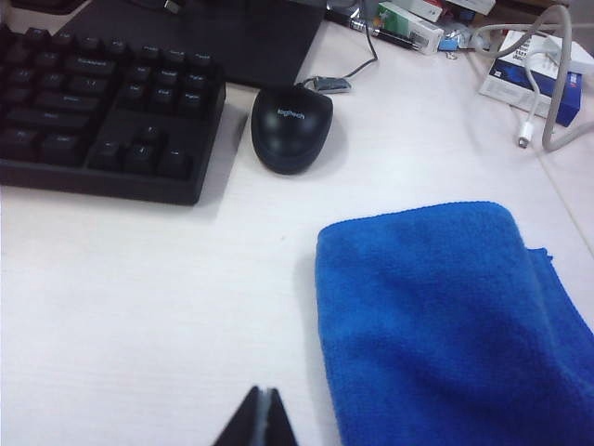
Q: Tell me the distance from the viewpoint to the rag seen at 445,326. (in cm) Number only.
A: 18.9
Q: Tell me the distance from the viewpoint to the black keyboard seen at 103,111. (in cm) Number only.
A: 28.2
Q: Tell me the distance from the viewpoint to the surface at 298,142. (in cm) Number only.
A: 30.2
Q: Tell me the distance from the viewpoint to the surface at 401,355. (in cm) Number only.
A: 19.5
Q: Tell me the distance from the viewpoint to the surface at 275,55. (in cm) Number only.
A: 43.0
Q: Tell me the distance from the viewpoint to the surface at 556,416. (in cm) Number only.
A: 16.6
